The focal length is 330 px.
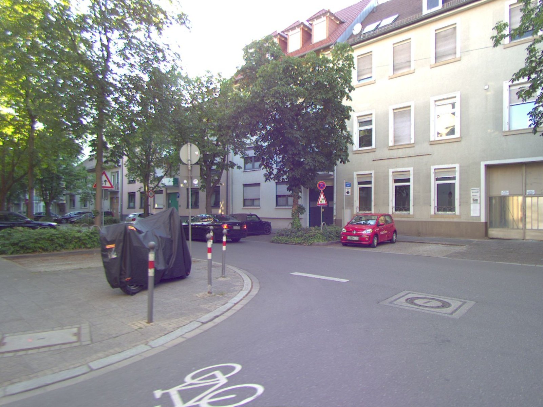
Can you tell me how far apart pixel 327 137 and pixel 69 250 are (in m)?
11.6

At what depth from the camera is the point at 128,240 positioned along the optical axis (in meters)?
5.85

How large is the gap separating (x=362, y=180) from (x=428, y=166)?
22.7 feet

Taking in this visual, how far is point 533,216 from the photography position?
15.8 m

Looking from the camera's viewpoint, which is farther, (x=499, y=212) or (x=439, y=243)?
(x=499, y=212)

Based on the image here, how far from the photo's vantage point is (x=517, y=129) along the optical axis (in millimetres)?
15802

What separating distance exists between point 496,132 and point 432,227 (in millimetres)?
5577

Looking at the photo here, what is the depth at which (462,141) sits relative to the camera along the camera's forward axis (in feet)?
57.2

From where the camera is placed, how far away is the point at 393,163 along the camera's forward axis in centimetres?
1987

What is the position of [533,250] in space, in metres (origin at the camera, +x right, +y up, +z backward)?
(9.80, -1.68, -12.25)

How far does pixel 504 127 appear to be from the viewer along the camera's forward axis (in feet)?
53.1

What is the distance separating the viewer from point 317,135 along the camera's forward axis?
17057mm

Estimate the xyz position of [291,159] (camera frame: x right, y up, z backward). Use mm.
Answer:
(1061, 2211, -17607)

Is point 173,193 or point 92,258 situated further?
point 173,193

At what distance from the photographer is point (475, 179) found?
17006mm

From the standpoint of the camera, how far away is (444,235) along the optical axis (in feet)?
57.3

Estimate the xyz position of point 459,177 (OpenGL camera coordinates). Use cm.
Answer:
(996, 132, -1749)

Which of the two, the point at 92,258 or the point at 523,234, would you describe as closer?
the point at 92,258

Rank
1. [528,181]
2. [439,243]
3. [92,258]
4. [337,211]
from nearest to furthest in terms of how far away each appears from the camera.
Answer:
[92,258] < [439,243] < [528,181] < [337,211]

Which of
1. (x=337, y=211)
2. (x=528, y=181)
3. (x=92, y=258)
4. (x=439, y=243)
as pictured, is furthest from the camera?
(x=337, y=211)

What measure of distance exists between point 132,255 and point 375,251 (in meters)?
9.02

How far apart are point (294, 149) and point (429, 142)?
826cm

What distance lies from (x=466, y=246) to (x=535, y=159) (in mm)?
6312
